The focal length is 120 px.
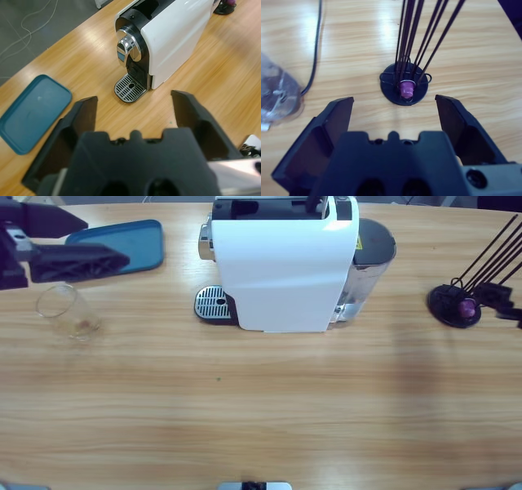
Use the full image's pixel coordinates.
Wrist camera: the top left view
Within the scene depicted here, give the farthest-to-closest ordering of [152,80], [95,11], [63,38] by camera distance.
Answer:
[95,11]
[63,38]
[152,80]

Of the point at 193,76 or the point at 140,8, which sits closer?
the point at 140,8

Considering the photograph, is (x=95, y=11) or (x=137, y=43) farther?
(x=95, y=11)

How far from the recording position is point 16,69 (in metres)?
1.420

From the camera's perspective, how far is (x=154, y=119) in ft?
1.168

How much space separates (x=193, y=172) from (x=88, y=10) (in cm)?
211.3

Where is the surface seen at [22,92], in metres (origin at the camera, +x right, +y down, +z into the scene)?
(-0.375, -0.044, 0.406)

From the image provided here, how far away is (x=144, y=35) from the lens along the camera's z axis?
0.186 m

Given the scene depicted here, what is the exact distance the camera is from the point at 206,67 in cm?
38.9

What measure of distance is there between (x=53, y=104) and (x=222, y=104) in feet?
1.712

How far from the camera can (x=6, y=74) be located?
1408 millimetres

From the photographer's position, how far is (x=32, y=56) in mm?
1452

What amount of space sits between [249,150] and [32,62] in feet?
2.410

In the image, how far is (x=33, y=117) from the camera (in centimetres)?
38.7

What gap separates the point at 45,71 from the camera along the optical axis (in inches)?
17.23

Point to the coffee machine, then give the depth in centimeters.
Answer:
(163, 45), 21.3 centimeters

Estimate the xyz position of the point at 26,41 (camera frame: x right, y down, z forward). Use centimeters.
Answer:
(-139.0, -84.5, 154.0)

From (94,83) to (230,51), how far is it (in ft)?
1.544
